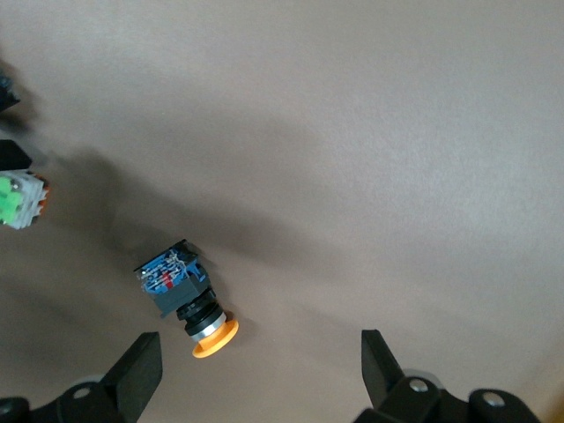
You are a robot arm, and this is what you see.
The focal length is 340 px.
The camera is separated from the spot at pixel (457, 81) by 226 mm.
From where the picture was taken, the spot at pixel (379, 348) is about 129 mm away.
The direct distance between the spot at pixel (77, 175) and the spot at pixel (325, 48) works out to 201 mm.
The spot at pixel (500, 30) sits 218 mm from the camera.
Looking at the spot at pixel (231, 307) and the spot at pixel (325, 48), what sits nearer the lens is the spot at pixel (325, 48).
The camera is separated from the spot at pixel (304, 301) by 263 mm.
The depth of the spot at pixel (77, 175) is 253 mm.
